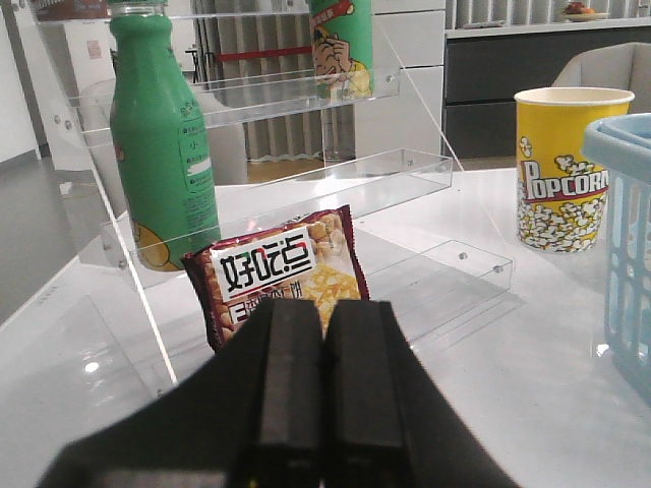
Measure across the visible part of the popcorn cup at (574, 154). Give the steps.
Real size ≈ 19.8 cm
Edges: (574, 86), (574, 251)
Size in pixels = 251 − 86 = 165 px
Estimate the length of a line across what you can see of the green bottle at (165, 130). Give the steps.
Real size ≈ 6.4 cm
Edges: (113, 141), (205, 123)
Size in pixels = √((205 − 113)² + (141 − 123)²) = 94 px
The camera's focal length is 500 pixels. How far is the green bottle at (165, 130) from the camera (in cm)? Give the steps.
Depth = focal length × real size / size in pixels = 500 × 6.4 / 94 = 34.0 cm
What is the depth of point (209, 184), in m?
0.381
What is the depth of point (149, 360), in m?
0.447
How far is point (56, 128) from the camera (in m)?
0.439
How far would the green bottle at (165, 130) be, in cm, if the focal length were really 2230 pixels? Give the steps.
Depth = focal length × real size / size in pixels = 2230 × 6.4 / 94 = 151.8 cm
